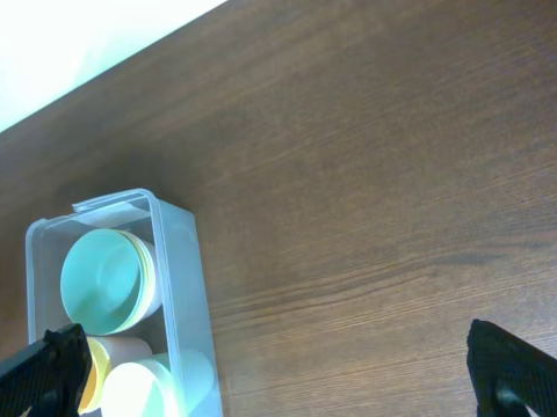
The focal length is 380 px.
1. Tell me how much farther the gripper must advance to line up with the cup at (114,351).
22.1 cm
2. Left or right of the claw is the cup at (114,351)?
left
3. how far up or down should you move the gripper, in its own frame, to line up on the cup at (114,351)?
down 23.0 cm
